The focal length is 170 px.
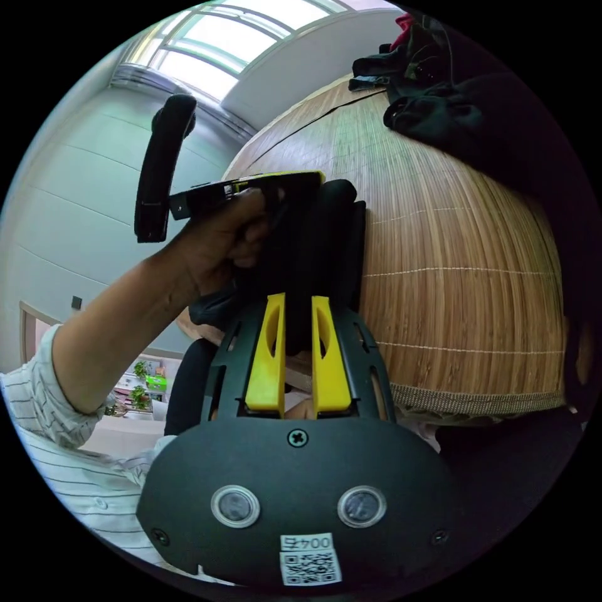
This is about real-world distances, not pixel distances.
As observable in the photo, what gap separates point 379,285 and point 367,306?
0.030 metres

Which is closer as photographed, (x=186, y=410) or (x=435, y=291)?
(x=435, y=291)

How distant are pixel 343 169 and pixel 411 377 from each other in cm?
39.3

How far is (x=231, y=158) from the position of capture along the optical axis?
77.24 inches

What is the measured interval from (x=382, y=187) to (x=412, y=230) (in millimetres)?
108

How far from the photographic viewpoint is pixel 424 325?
0.151 meters

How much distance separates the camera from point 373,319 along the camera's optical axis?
192 mm

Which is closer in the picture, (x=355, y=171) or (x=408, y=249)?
(x=408, y=249)

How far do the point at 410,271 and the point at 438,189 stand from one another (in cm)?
14.0

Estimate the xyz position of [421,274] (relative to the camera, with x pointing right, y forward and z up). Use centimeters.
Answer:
(13.3, 16.6, 3.3)

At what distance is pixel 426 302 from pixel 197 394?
0.583 meters

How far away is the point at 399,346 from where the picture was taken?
16.3cm

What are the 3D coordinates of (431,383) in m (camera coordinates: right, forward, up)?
(0.123, 0.129, -0.075)

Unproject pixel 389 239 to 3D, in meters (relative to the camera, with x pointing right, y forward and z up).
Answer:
(0.115, 0.204, 0.084)

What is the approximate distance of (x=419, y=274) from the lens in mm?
168

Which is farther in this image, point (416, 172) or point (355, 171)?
point (355, 171)

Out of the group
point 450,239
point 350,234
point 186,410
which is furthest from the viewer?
point 186,410

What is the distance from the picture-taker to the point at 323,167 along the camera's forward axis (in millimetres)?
349

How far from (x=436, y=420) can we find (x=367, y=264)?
0.217 m

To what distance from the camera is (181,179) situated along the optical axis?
1545 mm

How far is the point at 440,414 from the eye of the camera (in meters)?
0.134

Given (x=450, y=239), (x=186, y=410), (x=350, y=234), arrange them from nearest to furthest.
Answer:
(x=450, y=239)
(x=350, y=234)
(x=186, y=410)

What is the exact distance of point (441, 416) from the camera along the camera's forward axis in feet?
0.443
